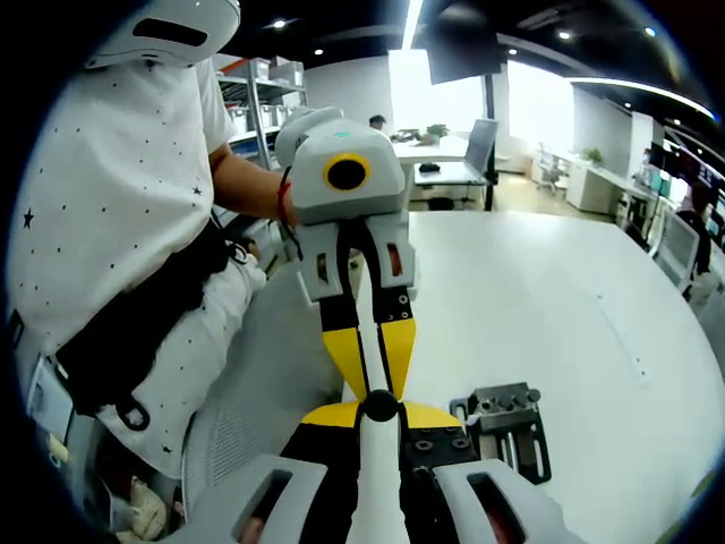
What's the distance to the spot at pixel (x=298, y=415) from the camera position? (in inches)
11.6 inches.
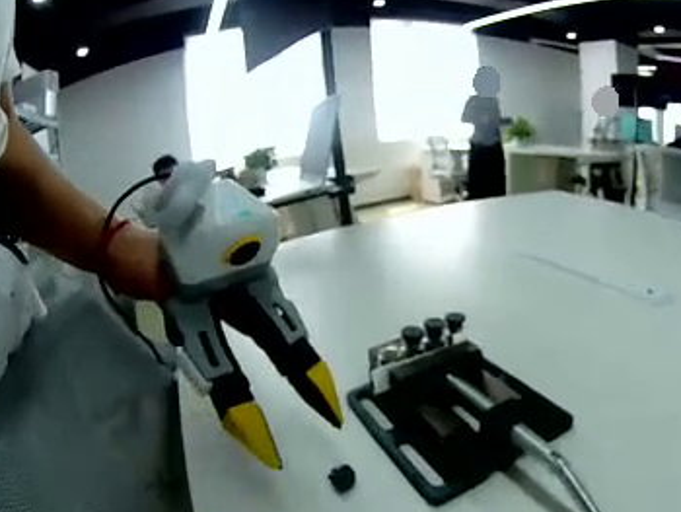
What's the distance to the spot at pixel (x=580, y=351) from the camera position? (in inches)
14.3 inches.
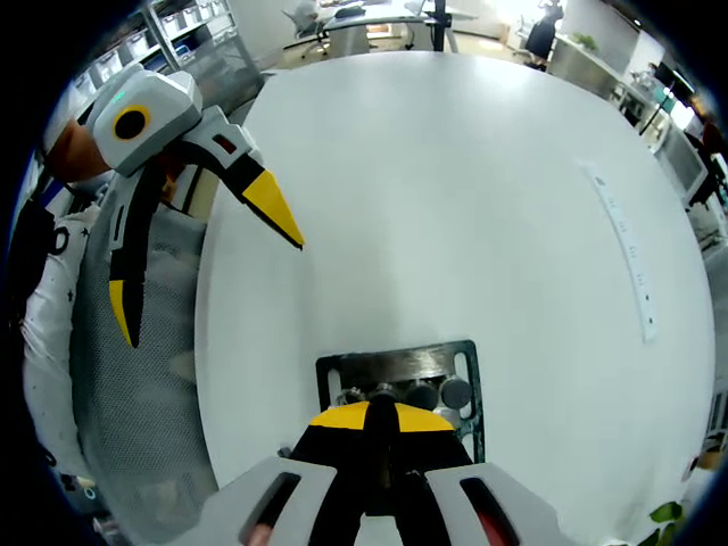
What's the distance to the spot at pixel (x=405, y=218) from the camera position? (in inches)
9.3 inches.
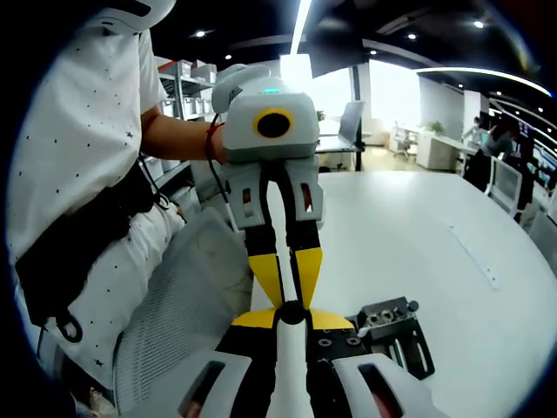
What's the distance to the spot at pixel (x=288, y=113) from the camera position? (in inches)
4.3 inches.
